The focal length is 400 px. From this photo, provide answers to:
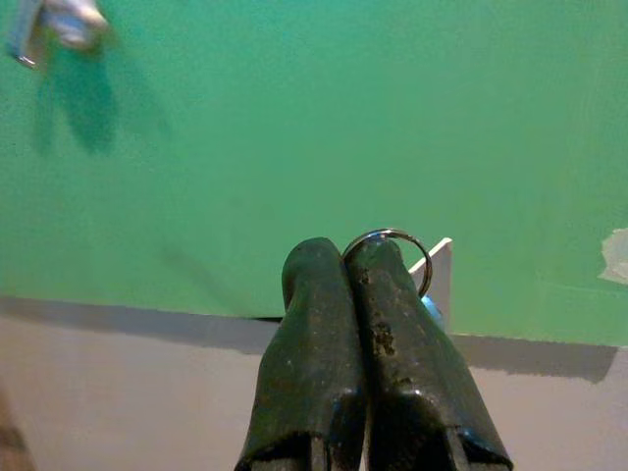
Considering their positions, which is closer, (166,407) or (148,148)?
(148,148)

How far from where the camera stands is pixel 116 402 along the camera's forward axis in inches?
15.13

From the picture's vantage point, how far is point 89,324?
0.34 meters

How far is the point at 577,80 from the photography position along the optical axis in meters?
0.22

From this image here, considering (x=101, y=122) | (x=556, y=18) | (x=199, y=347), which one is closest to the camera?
(x=556, y=18)

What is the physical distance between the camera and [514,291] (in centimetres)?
27.6

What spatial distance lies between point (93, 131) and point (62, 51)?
5.0cm

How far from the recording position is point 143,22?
0.771 feet

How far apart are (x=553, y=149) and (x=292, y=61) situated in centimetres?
16.6

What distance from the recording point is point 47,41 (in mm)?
241

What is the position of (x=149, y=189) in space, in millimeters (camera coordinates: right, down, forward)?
(-117, -30, 276)

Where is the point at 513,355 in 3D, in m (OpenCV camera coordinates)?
(0.153, 0.096, 0.309)

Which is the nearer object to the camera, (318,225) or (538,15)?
(538,15)

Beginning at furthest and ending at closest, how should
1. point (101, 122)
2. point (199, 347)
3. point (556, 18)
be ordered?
point (199, 347) > point (101, 122) > point (556, 18)

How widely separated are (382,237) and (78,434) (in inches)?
18.12

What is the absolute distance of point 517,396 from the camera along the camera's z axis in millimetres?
326

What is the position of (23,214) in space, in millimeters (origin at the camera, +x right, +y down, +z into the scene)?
(-219, -14, 293)

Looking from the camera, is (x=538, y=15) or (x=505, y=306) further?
(x=505, y=306)

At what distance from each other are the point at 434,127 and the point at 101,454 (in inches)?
18.27

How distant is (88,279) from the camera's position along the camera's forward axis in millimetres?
310

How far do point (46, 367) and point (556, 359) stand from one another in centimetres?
44.7

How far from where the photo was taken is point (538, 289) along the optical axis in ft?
0.90

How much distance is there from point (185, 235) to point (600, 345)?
1.048ft
